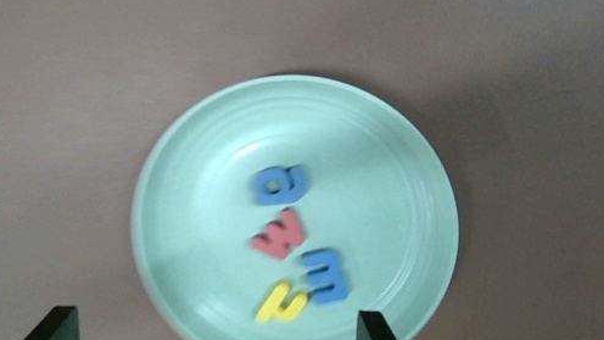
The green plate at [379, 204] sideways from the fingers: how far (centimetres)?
right 9.4
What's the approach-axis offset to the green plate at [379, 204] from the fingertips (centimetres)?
14.1
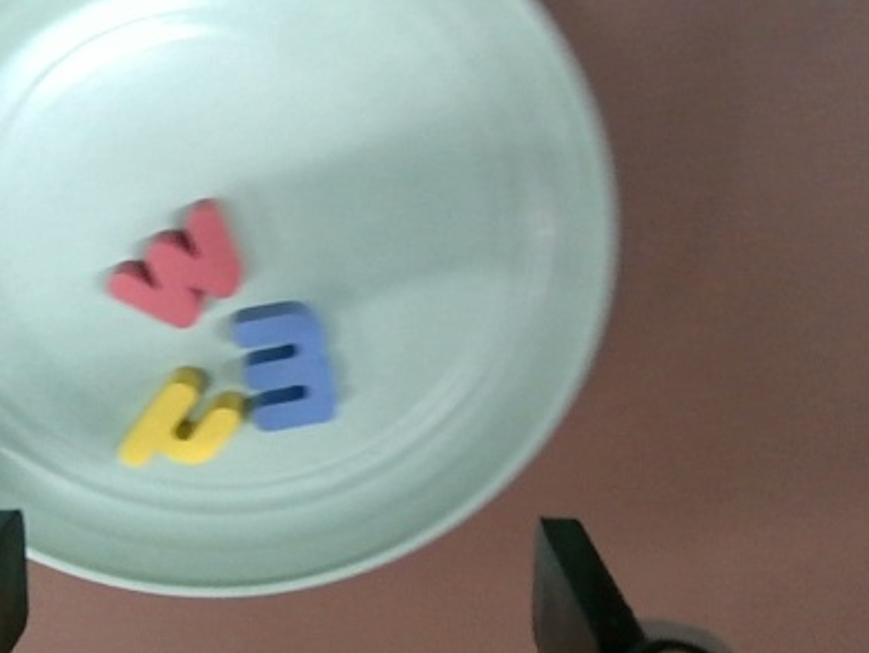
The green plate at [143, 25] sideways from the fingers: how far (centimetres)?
left 3.7
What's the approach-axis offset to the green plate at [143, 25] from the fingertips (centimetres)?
5.5
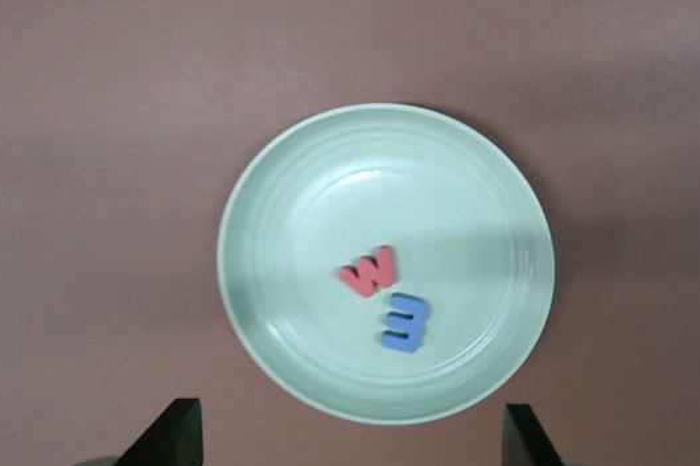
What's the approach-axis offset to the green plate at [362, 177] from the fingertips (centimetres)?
15.5
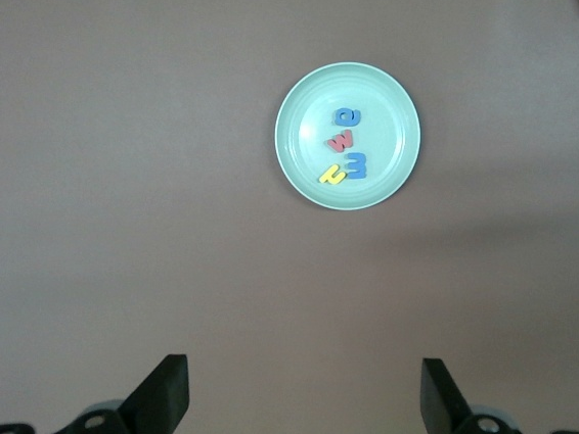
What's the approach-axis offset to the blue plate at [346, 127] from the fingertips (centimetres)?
41.4
